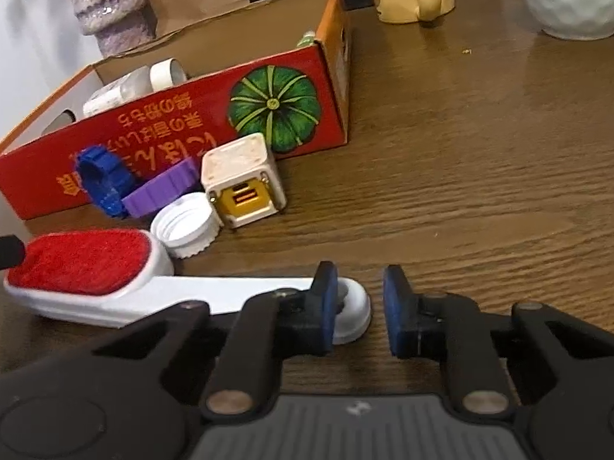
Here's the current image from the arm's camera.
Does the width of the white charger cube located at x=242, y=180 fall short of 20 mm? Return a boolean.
false
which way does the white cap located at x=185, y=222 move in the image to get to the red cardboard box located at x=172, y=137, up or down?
up
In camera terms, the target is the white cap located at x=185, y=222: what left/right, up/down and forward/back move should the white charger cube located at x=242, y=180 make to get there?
34 mm to the left, then 23 mm down, then 2 mm forward
